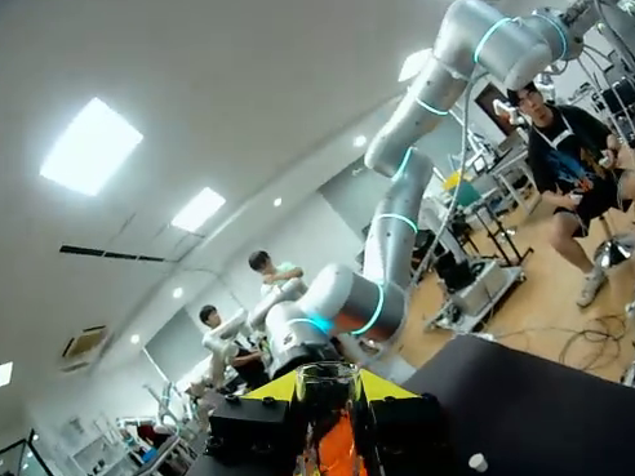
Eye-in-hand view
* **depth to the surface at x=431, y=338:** 2289 millimeters
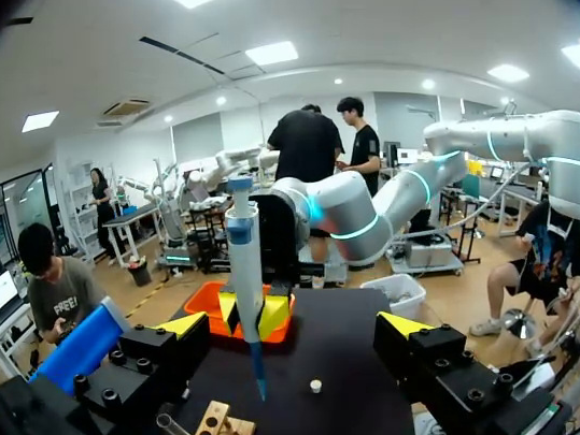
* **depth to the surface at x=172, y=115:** 4350 millimeters
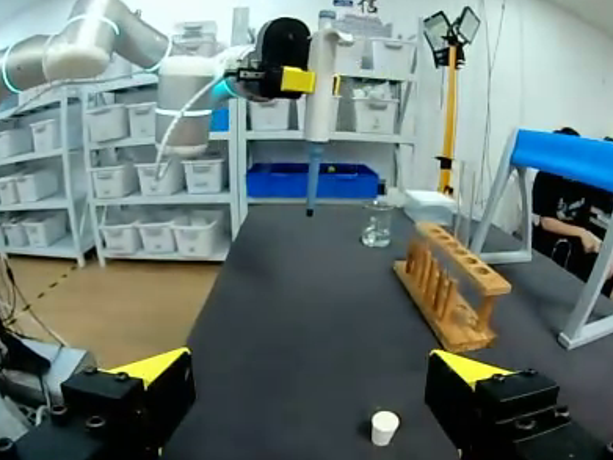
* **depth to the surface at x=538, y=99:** 2446 millimeters
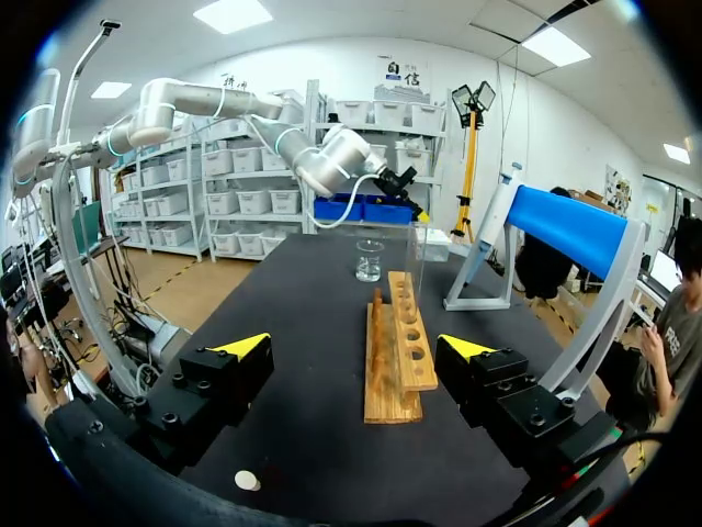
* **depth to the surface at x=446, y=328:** 384 millimeters
